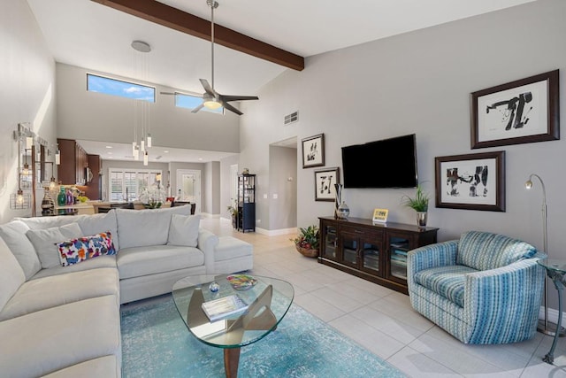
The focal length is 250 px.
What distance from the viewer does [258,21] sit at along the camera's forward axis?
3793 millimetres

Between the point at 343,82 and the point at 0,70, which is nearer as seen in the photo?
the point at 0,70

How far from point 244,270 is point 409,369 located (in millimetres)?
2364

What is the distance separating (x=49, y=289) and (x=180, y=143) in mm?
5431

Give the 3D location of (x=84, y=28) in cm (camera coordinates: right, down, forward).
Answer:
(-331, -267, 418)

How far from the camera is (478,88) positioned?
9.24 ft

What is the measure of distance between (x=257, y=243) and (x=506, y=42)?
5.08 metres

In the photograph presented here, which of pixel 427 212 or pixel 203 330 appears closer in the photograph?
pixel 203 330

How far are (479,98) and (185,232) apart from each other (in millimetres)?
3881

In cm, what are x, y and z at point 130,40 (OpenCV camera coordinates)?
(-276, -269, 453)

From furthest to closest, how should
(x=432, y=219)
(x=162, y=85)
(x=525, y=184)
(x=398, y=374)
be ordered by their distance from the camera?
(x=162, y=85) → (x=432, y=219) → (x=525, y=184) → (x=398, y=374)

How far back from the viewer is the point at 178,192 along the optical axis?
407 inches

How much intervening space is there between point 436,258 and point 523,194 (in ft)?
3.54

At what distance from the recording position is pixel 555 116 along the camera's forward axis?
2305mm

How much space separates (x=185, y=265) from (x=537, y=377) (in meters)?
3.24

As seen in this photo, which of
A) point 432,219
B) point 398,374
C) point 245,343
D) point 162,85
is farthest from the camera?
point 162,85

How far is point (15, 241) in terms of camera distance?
2254mm

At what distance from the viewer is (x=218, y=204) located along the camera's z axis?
999 centimetres

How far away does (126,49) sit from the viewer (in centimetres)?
483

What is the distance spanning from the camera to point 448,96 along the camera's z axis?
3062 millimetres

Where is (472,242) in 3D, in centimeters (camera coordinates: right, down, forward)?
(195, 55, 257)

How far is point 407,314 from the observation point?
255 centimetres

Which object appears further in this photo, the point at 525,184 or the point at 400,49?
the point at 400,49
